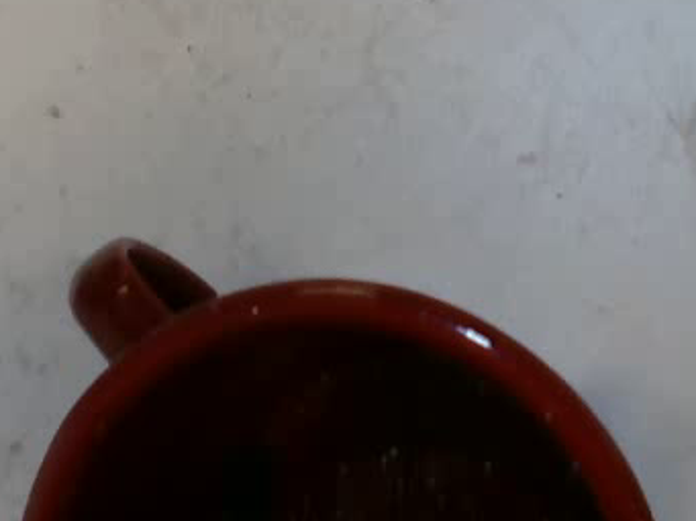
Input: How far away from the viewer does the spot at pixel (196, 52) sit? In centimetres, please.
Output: 29.5 centimetres.
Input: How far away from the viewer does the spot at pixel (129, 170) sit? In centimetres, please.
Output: 29.6 centimetres.
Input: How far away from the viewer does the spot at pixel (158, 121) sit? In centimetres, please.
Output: 29.6 centimetres.
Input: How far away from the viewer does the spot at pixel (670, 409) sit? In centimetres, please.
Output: 26.5 centimetres.
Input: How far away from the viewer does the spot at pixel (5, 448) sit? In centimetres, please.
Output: 29.6 centimetres.
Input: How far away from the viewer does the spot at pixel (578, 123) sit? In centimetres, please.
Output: 27.4 centimetres.
